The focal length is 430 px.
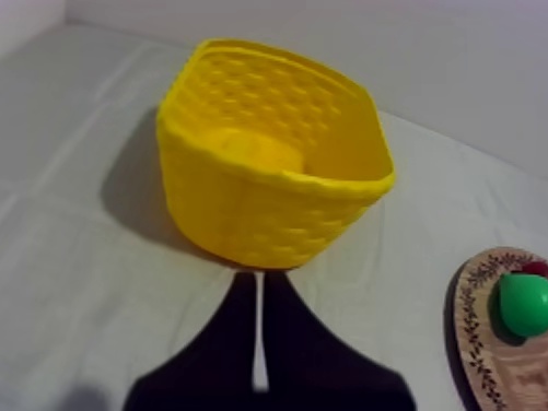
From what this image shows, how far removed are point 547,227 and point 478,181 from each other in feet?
0.499

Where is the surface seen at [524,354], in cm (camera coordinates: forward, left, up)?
(38.8, -27.9, -16.3)

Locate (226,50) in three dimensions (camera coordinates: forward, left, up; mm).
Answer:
(436, 50, 168)

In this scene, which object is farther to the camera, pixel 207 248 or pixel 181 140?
pixel 207 248

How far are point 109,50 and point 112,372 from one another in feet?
1.795

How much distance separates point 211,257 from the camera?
1.239 feet

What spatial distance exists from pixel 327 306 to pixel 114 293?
186 mm

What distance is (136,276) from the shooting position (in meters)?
0.338

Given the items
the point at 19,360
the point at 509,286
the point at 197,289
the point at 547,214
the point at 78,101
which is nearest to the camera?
the point at 19,360

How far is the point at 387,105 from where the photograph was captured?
0.718 metres

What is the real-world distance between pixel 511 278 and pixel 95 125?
0.520 metres

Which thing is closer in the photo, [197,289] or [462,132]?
[197,289]

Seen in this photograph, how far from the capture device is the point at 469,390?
1.090 feet

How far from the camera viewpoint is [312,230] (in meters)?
0.326

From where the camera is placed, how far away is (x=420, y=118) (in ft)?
2.378

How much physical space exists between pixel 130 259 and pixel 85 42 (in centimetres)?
48.3

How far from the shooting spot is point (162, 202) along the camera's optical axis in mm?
412

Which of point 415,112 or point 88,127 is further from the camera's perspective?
point 415,112

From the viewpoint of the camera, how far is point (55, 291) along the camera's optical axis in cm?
30.2

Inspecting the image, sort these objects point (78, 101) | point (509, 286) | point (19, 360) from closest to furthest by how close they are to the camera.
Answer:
point (19, 360) < point (509, 286) < point (78, 101)

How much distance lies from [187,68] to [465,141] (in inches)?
22.42

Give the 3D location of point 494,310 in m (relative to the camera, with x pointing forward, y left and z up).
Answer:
(0.418, -0.249, -0.117)

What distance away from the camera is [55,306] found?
0.291 m
